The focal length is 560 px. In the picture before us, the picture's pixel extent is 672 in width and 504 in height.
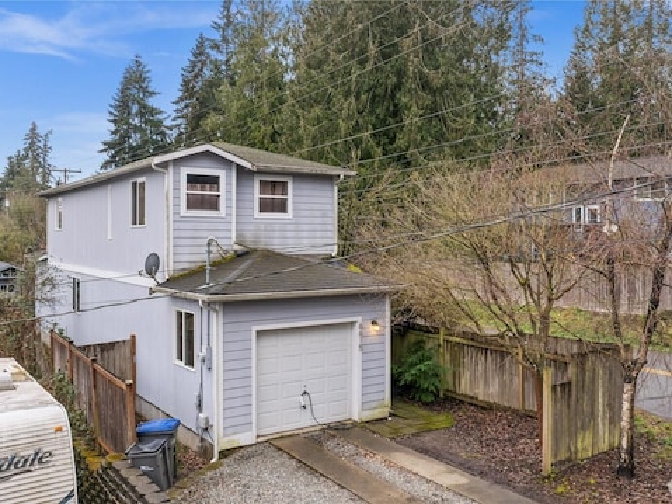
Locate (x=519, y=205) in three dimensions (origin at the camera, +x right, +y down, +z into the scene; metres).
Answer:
(3.21, -0.81, 9.84)

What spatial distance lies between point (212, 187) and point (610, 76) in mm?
7945

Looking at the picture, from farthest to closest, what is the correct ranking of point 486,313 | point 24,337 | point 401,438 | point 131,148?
point 131,148 → point 24,337 → point 486,313 → point 401,438

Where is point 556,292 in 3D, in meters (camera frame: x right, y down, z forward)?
(3.70, 0.68, 9.47)

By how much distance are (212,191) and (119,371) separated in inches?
175

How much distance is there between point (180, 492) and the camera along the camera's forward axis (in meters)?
7.93

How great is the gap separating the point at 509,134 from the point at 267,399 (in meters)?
15.0

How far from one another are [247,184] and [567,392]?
7.48m

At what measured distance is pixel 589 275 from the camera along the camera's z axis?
393 inches

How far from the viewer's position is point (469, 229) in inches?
379

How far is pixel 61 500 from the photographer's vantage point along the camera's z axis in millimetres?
7003

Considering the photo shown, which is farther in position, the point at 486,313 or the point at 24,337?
the point at 24,337

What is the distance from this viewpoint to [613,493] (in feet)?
24.6

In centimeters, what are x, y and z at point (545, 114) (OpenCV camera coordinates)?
(350, -230, 942)

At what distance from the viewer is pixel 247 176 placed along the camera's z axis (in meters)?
12.1

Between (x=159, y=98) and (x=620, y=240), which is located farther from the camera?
(x=159, y=98)

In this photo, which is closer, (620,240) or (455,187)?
(620,240)

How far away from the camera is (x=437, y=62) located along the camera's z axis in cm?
2226

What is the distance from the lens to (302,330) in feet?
34.3

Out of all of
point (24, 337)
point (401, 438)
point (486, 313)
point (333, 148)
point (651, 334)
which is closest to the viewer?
point (651, 334)

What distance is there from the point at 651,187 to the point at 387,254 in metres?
6.73

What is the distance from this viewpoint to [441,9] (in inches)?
896

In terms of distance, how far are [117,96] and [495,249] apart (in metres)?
45.2
